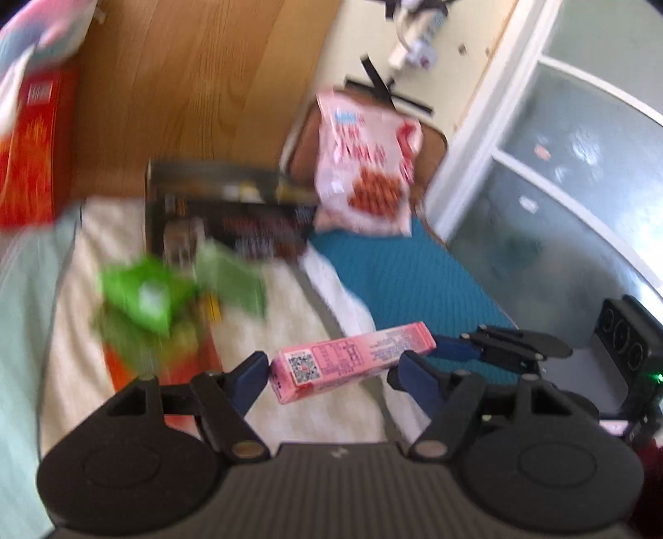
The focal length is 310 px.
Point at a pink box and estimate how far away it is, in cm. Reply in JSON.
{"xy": [302, 371], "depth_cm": 13.7}
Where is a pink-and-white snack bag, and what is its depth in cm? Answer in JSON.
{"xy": [369, 146], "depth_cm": 46.0}
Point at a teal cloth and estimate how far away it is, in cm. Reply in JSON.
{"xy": [406, 279], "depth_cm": 44.4}
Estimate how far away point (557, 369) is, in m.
0.179
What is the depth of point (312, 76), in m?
0.395
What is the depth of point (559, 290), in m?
0.507
